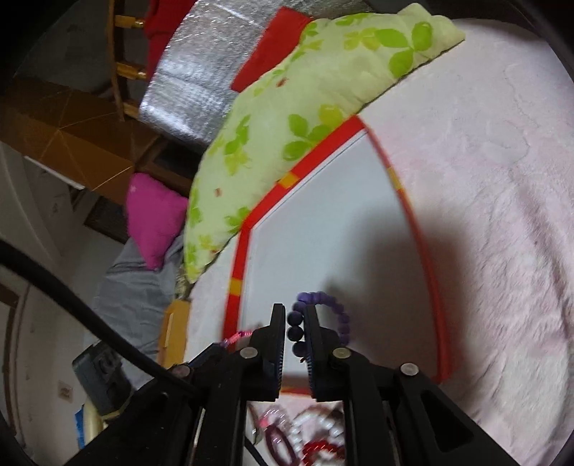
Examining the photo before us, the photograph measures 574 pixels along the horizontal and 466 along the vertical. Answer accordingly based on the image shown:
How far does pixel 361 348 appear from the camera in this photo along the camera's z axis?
0.145m

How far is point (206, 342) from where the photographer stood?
41.0cm

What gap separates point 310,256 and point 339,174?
0.101 meters

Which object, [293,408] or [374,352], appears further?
[293,408]

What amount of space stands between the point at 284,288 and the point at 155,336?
0.759 m

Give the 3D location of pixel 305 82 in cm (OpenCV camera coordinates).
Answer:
(2.0, -24.6, 24.9)

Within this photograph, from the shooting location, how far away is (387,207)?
0.172 m

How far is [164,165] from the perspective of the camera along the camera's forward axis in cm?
86.0

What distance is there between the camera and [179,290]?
714mm

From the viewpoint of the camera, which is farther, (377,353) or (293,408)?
(293,408)

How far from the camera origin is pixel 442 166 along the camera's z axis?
143mm

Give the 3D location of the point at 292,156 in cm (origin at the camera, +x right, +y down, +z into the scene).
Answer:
(0.3, -15.3, 32.8)

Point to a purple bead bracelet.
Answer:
(332, 305)

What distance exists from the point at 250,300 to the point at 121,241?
4846 mm

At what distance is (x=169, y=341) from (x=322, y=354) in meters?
0.655

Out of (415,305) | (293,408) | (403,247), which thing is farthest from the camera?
(293,408)

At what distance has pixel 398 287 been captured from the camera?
140 mm

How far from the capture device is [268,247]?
0.319 metres
